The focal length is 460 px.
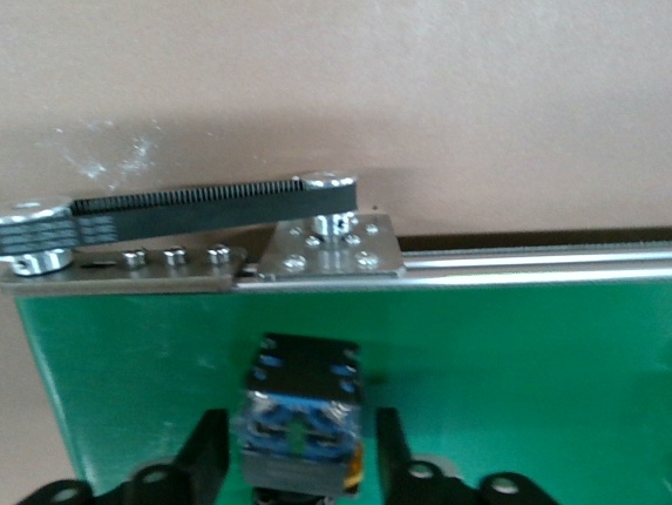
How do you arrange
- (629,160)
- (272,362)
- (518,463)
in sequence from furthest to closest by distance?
(629,160), (518,463), (272,362)

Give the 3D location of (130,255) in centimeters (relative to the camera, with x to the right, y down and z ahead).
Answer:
(-7.0, 0.1, 15.3)

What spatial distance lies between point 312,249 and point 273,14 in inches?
3.71

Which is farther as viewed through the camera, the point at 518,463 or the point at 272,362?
the point at 518,463

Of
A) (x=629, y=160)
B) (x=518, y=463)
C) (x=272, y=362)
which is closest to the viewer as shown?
(x=272, y=362)

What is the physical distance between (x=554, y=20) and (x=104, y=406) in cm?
22.6

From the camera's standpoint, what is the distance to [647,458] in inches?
6.59

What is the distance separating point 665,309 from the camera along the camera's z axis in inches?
5.73

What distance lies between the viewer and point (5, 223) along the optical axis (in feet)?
0.462

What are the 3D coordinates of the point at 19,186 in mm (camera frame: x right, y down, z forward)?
(-144, -30, 203)

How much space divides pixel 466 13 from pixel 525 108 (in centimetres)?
4.6

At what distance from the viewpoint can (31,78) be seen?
0.612ft

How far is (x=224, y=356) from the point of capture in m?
0.155

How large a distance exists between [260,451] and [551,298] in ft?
0.332

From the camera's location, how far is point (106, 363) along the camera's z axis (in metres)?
0.157

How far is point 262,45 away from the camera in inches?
7.17

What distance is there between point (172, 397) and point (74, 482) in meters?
0.055

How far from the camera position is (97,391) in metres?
0.162

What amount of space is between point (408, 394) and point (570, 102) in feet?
0.449

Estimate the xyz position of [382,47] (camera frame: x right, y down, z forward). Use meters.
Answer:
(0.019, -0.082, 0.183)

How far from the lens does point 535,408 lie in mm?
160

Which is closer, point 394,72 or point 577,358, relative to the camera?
point 577,358
